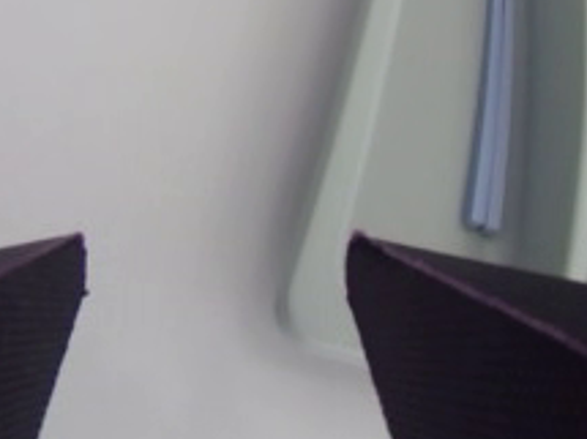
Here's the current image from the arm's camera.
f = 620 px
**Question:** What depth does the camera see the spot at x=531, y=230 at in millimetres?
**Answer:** 204

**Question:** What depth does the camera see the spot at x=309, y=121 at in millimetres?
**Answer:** 211

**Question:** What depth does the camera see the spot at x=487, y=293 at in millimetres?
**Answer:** 77

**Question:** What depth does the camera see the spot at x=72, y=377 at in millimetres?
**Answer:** 166

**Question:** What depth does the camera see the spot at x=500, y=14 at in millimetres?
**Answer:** 248

